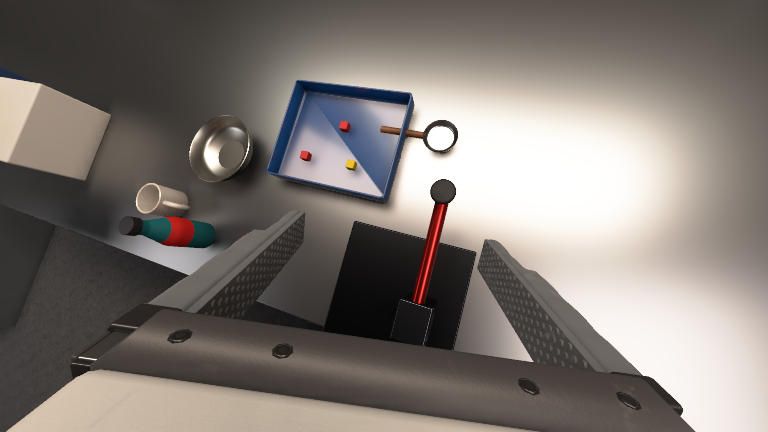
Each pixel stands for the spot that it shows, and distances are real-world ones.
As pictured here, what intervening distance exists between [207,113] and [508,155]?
0.727 metres

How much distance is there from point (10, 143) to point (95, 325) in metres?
1.712

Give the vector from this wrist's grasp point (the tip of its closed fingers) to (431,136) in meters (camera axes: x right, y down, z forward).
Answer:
(0.088, -0.176, 0.362)

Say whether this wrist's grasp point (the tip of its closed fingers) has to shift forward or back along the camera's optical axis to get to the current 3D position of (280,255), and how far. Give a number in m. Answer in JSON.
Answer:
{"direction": "back", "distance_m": 0.045}

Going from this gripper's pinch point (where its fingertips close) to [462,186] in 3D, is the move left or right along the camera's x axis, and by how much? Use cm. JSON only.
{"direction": "right", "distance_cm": 14.3}

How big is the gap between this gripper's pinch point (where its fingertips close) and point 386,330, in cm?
36.3

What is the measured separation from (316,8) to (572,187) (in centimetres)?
70.9

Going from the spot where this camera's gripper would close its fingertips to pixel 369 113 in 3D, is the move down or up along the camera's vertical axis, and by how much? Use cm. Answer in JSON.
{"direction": "up", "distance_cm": 23.9}

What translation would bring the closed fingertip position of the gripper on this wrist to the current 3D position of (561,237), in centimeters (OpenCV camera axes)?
(29.8, 1.9, 28.3)

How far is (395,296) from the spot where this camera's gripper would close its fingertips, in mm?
343

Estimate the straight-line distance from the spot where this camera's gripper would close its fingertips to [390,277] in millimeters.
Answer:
339

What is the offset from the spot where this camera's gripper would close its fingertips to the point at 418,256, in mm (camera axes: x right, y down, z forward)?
(57, 57, 320)

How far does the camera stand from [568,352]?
0.105 m

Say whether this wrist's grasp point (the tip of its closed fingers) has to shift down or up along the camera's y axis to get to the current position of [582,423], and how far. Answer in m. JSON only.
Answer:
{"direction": "down", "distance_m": 0.026}

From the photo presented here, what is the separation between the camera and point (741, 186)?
17.45 inches

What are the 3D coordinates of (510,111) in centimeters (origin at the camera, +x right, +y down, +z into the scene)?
(24.3, -20.1, 54.8)

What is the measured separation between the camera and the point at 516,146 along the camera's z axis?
0.534m

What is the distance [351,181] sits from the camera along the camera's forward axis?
0.597m

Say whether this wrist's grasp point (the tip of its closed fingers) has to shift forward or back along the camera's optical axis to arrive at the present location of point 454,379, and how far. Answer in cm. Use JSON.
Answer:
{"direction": "back", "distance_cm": 14.1}

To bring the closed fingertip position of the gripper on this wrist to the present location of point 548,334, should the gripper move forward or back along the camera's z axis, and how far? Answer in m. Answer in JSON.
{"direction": "back", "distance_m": 0.089}
